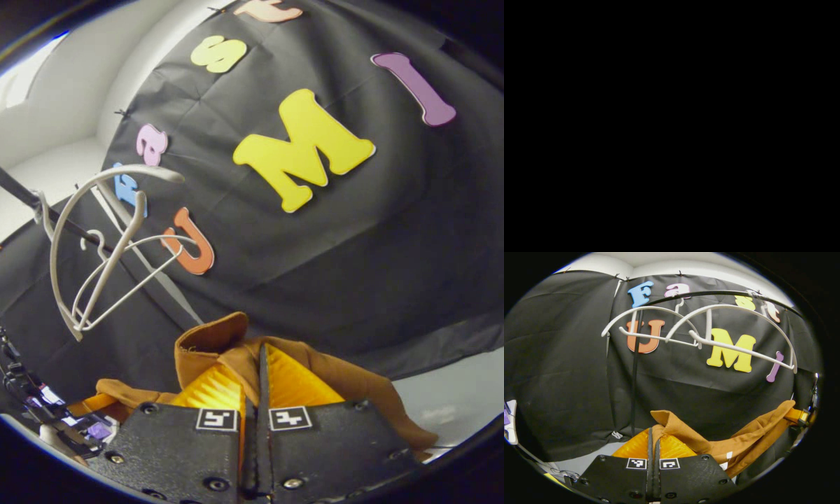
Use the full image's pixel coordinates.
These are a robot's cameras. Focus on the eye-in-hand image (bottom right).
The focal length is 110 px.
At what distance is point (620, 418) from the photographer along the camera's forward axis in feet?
3.213

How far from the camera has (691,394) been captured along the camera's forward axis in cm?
74.1

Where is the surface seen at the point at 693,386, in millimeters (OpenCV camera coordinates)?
(143, 63, 725)

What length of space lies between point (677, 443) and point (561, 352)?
0.828 m

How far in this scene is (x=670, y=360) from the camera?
0.725 metres

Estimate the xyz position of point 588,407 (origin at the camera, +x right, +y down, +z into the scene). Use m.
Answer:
(-0.669, 0.273, 0.698)

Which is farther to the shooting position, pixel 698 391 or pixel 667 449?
pixel 698 391

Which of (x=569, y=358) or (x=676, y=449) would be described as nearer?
(x=676, y=449)

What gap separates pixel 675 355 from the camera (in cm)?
71.2

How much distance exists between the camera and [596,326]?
60.6 centimetres

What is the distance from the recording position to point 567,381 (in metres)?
0.511

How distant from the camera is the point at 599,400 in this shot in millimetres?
786

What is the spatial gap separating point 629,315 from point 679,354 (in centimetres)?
53.6

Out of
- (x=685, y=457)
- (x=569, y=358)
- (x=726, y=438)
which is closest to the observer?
(x=685, y=457)

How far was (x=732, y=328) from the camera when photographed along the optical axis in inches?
23.81

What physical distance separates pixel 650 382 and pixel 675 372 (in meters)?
0.205

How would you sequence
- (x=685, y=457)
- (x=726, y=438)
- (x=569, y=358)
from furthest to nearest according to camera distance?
(x=726, y=438) → (x=569, y=358) → (x=685, y=457)

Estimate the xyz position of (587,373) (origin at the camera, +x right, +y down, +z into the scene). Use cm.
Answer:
(-61.7, -3.9, 65.7)

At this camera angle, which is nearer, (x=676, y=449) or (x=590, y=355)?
(x=676, y=449)

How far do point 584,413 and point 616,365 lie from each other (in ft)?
1.800

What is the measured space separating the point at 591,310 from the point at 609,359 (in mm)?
516

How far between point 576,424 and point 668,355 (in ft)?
3.167

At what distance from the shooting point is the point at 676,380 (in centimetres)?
73.9
